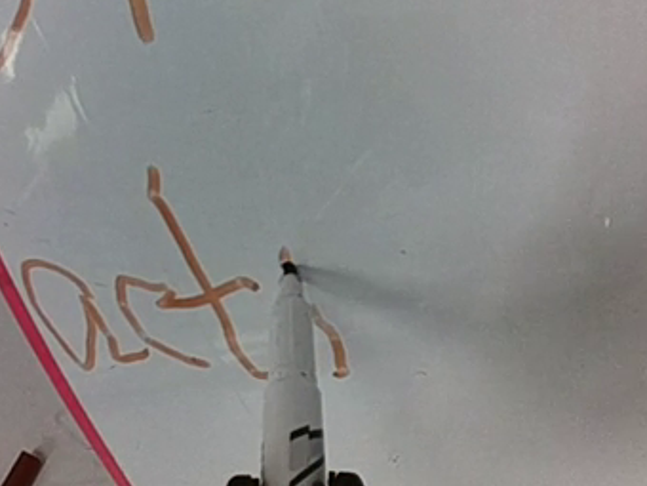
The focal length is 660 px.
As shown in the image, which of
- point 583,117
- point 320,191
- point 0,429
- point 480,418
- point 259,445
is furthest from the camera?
point 0,429

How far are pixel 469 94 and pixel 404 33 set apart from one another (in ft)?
0.053

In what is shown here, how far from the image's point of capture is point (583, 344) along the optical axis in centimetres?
14.4

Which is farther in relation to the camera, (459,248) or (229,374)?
(229,374)

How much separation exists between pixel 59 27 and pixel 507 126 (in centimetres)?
9.0

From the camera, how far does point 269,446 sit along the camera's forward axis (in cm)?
10.0

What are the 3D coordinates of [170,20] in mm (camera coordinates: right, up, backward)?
(-29, 42, -116)

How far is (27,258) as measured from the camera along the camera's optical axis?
6.47 inches

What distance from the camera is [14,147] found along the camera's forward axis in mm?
142

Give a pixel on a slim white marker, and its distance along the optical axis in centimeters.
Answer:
(290, 405), 10.6 centimeters

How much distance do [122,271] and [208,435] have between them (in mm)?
65

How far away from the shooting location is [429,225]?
133 millimetres

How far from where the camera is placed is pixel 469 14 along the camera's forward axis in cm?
10.5

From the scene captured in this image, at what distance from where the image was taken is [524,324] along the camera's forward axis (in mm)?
144

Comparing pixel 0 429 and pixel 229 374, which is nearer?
pixel 229 374

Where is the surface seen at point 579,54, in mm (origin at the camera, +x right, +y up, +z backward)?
(45, 32, -105)

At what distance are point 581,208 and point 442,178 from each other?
2.9 centimetres

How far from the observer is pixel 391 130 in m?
0.122
